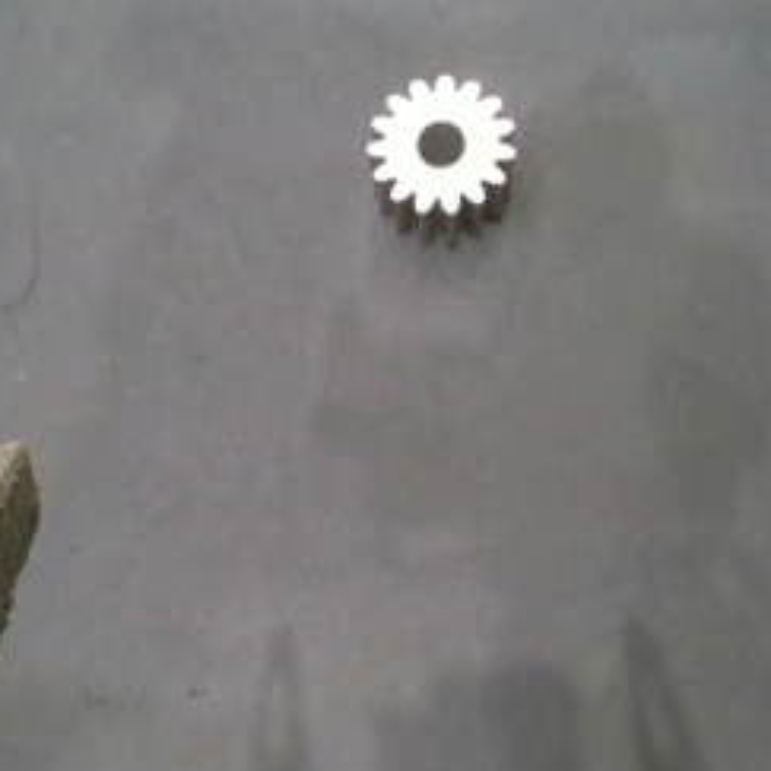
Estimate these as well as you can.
The physical width of the gear at 439,153 comes out to 40 millimetres.
